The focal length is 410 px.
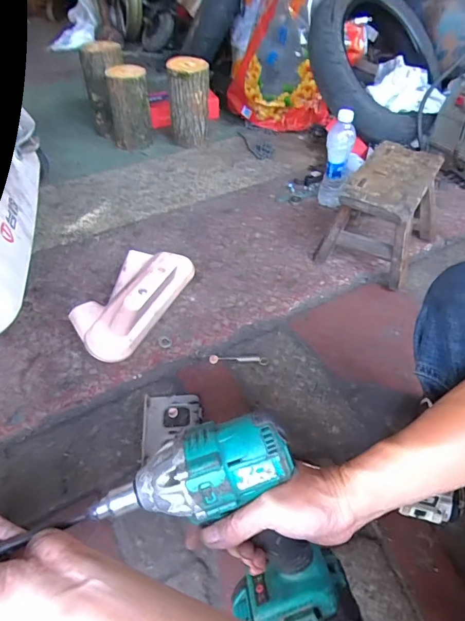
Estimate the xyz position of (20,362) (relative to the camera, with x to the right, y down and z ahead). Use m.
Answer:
(-0.371, 0.091, 0.722)

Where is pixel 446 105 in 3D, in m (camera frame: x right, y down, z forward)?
(0.578, -0.553, 1.114)

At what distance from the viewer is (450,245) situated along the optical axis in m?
0.952

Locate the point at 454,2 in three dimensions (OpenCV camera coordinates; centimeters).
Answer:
(69.2, -95.9, 128.7)

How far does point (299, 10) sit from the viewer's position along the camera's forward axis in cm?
113.7

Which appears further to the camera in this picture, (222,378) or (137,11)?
(137,11)

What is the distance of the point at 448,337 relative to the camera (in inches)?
15.09

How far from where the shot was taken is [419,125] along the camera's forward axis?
116.0 centimetres

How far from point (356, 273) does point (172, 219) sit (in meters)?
0.465

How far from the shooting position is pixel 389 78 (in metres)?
1.171

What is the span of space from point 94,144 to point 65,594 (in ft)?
4.377

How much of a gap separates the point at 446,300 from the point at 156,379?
0.473m

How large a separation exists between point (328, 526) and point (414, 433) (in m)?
0.097

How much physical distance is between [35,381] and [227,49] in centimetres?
161.9

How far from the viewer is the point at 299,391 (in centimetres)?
69.6

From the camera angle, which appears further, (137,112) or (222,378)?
(137,112)

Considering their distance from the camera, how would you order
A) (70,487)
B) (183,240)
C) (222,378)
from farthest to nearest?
(183,240), (222,378), (70,487)

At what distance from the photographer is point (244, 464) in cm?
30.8

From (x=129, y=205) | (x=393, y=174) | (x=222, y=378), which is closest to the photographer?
(x=222, y=378)

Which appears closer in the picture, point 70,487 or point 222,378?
point 70,487

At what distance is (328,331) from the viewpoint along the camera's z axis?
30.91 inches

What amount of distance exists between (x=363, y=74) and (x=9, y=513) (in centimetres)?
145.3

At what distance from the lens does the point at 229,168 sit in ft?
3.965
